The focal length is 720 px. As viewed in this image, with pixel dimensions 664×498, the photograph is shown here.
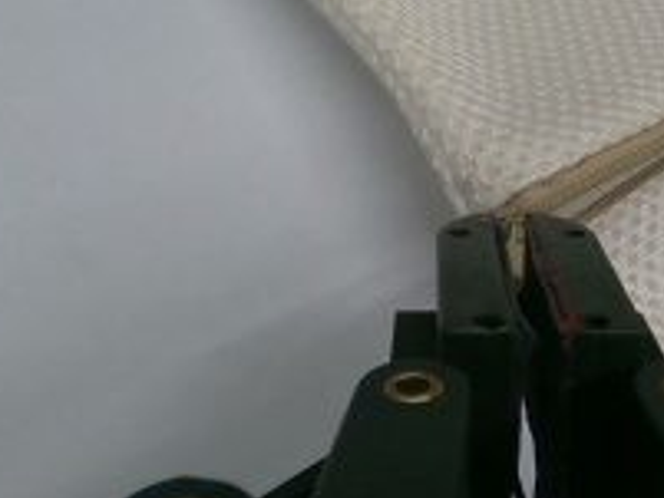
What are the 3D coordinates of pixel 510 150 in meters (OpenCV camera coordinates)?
(0.034, -0.019, 0.134)

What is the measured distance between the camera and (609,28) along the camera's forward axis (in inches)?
6.73

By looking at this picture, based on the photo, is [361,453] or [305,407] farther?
[305,407]

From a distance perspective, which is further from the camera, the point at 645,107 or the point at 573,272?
the point at 645,107

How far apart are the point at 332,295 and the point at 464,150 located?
1.46 inches

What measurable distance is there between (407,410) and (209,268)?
7.5 centimetres

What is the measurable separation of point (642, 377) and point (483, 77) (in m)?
0.102

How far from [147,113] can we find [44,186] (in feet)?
0.081

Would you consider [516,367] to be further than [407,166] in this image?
No

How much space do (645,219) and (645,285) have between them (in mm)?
18

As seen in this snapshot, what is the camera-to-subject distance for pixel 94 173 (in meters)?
0.144

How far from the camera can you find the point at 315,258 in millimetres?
140

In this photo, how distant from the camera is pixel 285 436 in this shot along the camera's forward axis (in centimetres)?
12.3

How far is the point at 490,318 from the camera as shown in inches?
3.14

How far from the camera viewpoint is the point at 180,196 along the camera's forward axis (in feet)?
0.472

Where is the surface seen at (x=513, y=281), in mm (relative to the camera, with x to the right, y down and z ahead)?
(25, 5, 96)

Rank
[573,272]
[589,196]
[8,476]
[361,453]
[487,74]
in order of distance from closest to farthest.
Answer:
1. [361,453]
2. [573,272]
3. [8,476]
4. [589,196]
5. [487,74]

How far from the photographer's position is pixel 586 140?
0.459ft

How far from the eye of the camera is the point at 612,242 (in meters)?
0.128

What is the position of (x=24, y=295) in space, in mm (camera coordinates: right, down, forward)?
(-51, 8, 130)

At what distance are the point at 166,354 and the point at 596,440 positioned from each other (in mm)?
77

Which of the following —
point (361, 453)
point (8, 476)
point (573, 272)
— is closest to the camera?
point (361, 453)

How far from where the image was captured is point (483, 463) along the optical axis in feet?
0.251
